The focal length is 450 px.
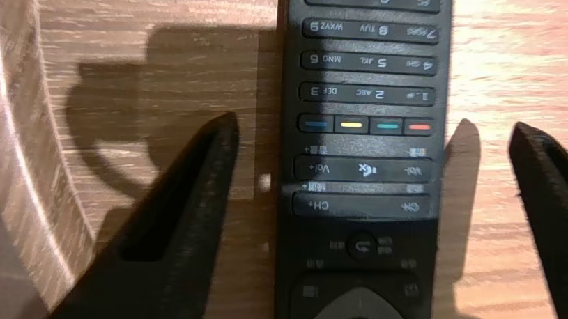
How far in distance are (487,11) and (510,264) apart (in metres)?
0.096

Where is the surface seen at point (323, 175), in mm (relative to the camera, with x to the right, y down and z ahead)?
(9, 3, 96)

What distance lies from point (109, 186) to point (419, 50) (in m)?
0.110

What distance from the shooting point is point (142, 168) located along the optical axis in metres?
0.155

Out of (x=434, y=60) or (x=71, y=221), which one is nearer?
(x=434, y=60)

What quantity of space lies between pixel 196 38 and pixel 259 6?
0.023 m

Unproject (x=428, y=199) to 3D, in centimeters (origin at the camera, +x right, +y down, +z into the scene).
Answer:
(3.1, 0.9, 9.6)

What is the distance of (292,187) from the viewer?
9.7cm

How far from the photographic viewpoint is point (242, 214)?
15.8 centimetres

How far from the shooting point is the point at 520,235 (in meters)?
0.166

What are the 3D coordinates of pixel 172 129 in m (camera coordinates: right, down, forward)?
(-0.036, -0.010, 0.154)

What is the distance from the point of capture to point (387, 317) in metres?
0.094

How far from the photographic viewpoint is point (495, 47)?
0.496ft

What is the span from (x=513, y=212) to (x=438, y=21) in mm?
106

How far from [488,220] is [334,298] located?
0.097 m

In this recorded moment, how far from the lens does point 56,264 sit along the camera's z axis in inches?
5.98

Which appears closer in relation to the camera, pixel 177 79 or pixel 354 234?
pixel 354 234

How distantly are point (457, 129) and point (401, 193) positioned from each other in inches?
2.94

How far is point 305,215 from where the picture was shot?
94 millimetres

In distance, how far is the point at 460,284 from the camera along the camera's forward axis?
16.9 centimetres

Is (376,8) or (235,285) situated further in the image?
(235,285)
